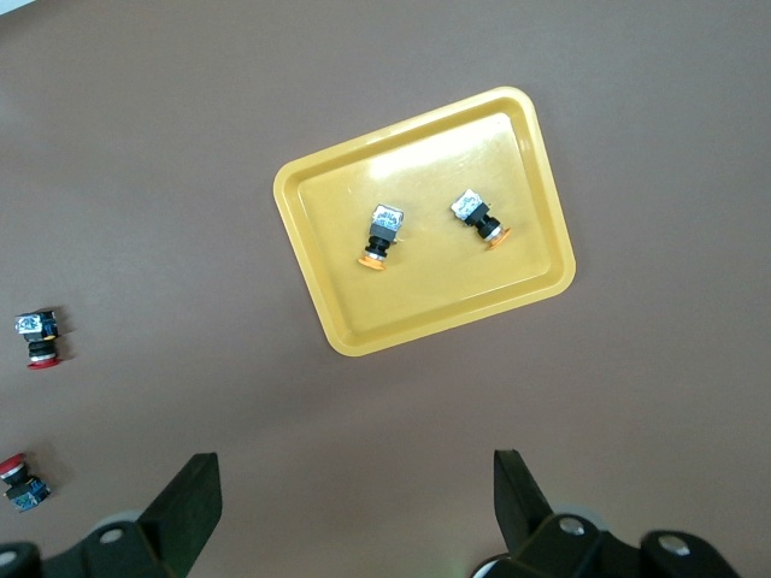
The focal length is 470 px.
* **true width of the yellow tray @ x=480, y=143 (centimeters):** 33.3
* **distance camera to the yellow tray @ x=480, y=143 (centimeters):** 58.5
